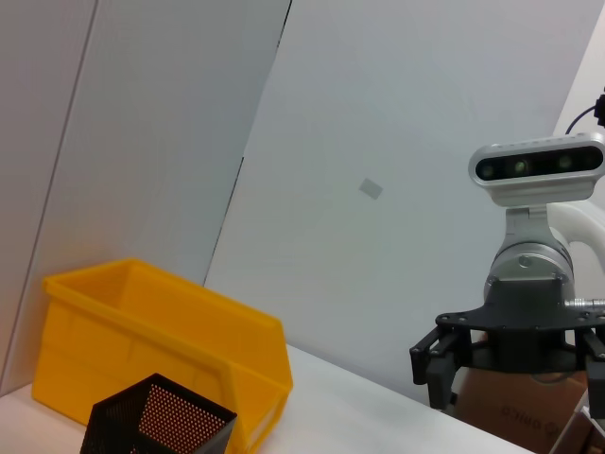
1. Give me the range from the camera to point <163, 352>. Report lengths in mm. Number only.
477
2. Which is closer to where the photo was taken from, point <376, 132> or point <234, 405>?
point <234, 405>
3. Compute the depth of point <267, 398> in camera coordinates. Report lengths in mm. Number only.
573
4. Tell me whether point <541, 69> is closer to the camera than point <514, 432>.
yep
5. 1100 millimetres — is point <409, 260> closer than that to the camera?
yep
